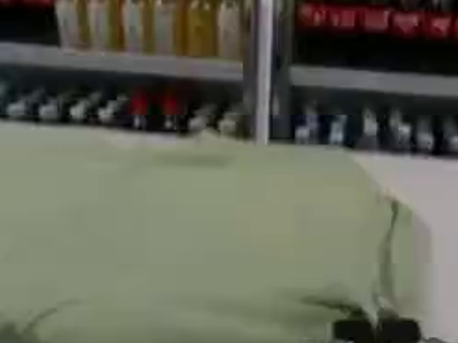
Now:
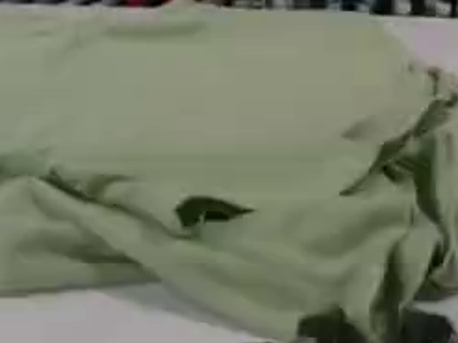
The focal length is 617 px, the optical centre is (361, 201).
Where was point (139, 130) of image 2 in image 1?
[193, 239]
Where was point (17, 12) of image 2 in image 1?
[80, 137]
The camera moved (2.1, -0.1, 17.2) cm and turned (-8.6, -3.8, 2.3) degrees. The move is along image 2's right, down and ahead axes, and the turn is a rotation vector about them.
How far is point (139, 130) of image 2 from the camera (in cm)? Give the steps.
Match in image 1: (193, 239)
Lens distortion: small
Without the rotation = (193, 239) rotated by (8.6, 3.8, -2.3) degrees = (236, 152)
Parallax in x = 236 - 139 = 97 px
Pixels from centre = 236 - 361 = -125 px
Depth = (focal length * move right - pixels from centre * move ahead) / parallax = (617 * 2.1 - (-125) * 17.2) / 97 = (1295.7 - (-2150)) / 97 = 3445.7 / 97 = 35.5 cm
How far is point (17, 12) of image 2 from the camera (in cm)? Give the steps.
Match in image 1: (80, 137)
Lens distortion: small
Without the rotation = (80, 137) rotated by (8.6, 3.8, -2.3) degrees = (117, 55)
Parallax in x = 117 - 17 = 100 px
Pixels from centre = 117 - 361 = -244 px
Depth = (focal length * move right - pixels from centre * move ahead) / parallax = (617 * 2.1 - (-244) * 17.2) / 100 = (1295.7 - (-4196.8)) / 100 = 5492.5 / 100 = 54.9 cm
